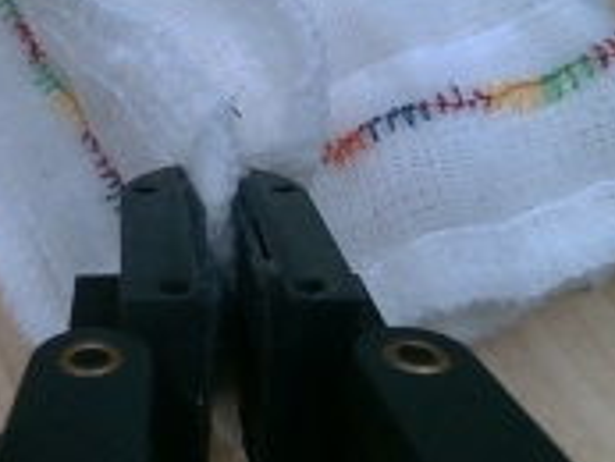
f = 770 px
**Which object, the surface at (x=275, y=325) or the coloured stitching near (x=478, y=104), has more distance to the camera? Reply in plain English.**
Of the surface at (x=275, y=325) and the coloured stitching near (x=478, y=104), the one farther from the camera is the coloured stitching near (x=478, y=104).

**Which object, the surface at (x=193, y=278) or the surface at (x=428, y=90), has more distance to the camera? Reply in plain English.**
Of the surface at (x=193, y=278) and the surface at (x=428, y=90), the one farther from the camera is the surface at (x=428, y=90).

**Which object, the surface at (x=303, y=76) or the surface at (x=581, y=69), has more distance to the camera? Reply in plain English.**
Of the surface at (x=303, y=76) and the surface at (x=581, y=69), the one farther from the camera is the surface at (x=581, y=69).

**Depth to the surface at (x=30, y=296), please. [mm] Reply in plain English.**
From where the picture was taken, the surface at (x=30, y=296) is about 124 mm away.

